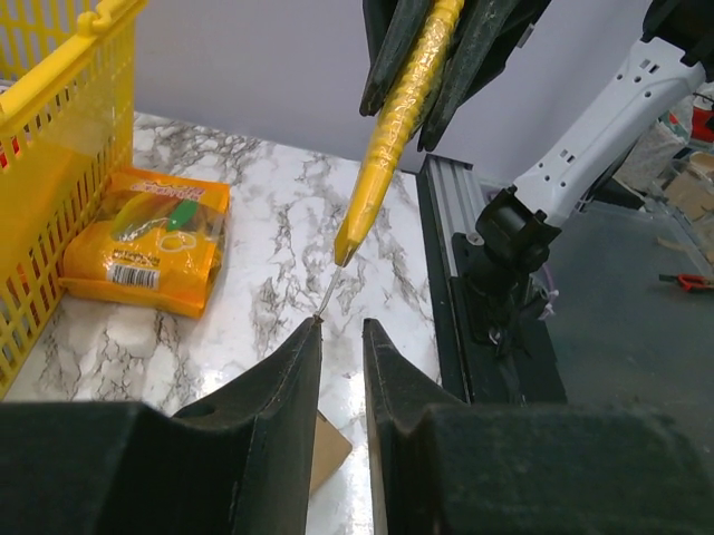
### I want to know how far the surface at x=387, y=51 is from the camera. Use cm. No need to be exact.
roughly 12 centimeters

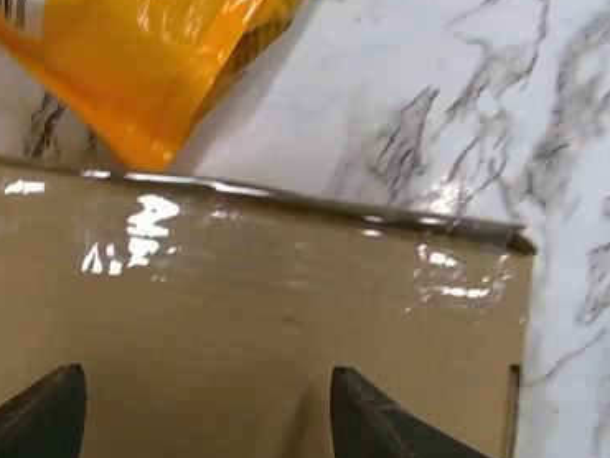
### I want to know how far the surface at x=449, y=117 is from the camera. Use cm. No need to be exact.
roughly 24 centimeters

